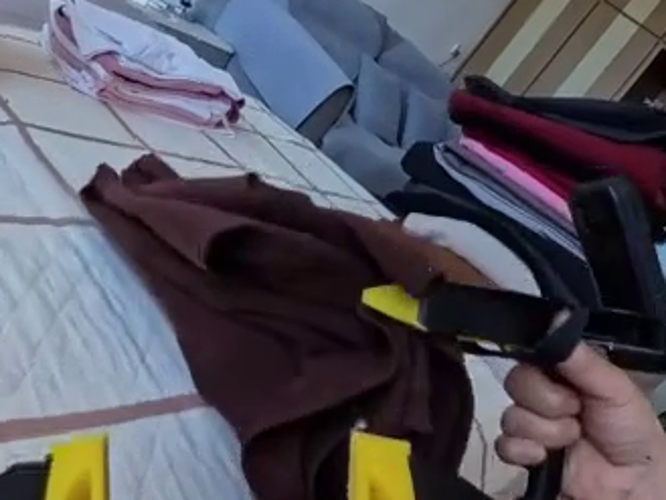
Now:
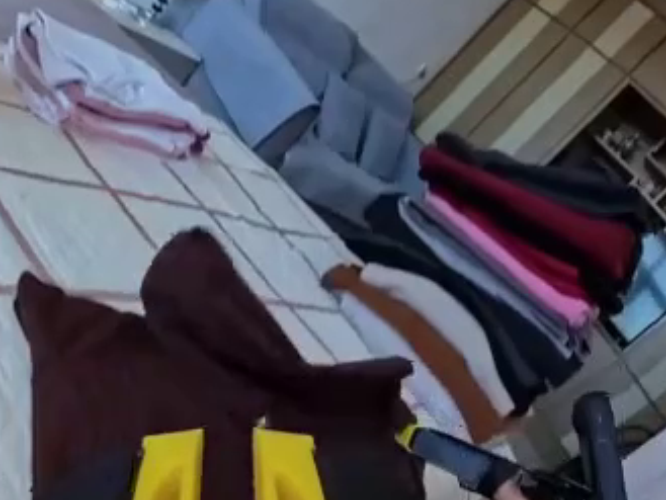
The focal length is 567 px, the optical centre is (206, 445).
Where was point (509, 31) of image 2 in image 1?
[538, 4]
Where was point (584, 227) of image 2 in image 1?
[619, 154]
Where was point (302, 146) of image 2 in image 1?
[340, 129]
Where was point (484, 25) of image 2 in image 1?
[513, 1]
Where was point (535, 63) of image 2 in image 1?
[567, 35]
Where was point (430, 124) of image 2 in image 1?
hidden
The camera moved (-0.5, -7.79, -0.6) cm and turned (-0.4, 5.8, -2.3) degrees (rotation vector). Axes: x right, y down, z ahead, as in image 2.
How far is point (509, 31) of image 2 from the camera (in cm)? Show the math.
Match in image 1: (538, 4)
Lens distortion: too large to triangulate
Depth ≈ 339.6 cm
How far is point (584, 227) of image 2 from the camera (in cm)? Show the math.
Match in image 1: (619, 154)
Lens distortion: too large to triangulate
Depth ≈ 67.5 cm
